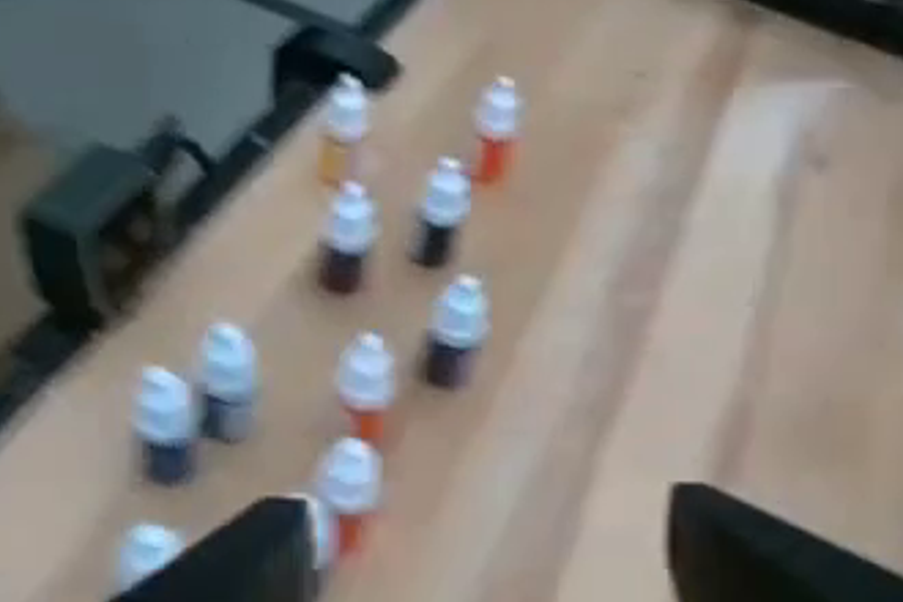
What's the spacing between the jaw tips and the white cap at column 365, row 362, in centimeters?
The gap is 17.7 cm.
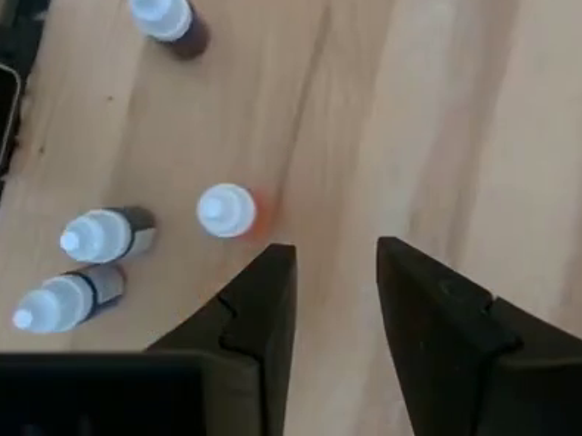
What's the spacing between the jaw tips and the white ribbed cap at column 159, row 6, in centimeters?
The gap is 9.6 cm.
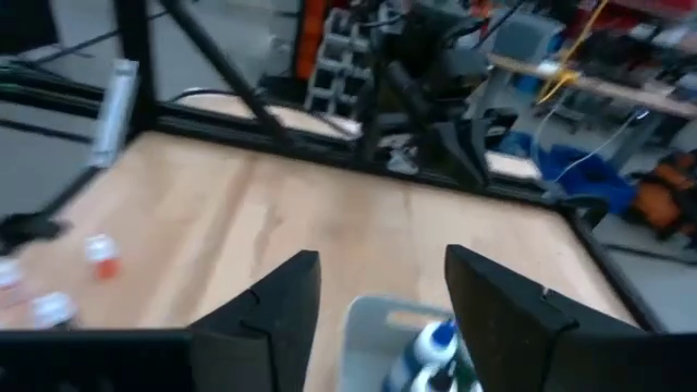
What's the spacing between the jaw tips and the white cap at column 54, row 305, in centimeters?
The gap is 30.2 cm.
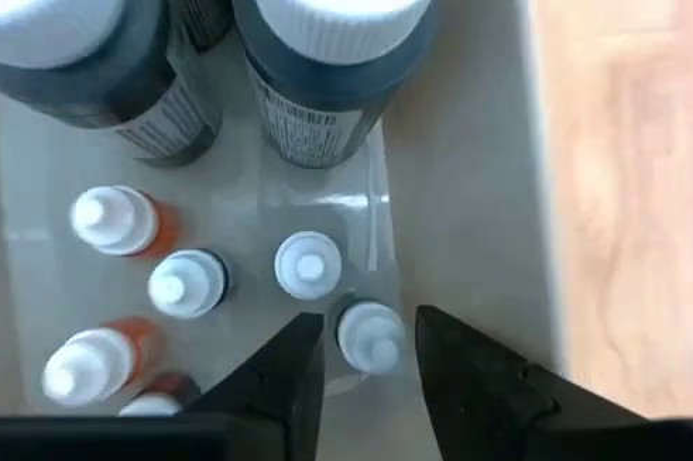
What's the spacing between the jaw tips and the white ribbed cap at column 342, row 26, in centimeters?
The gap is 7.1 cm.
